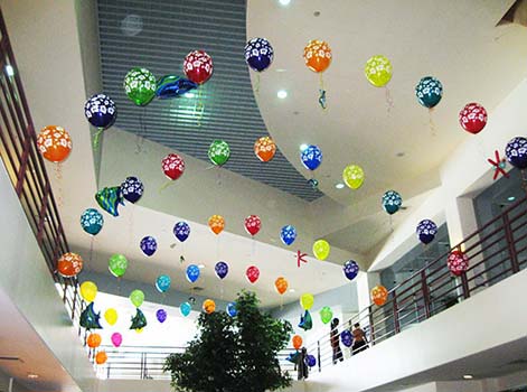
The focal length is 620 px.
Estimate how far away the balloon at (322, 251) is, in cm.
1016.4
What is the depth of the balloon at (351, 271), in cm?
999.2
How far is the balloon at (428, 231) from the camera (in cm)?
817.2
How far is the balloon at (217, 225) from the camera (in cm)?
965.6
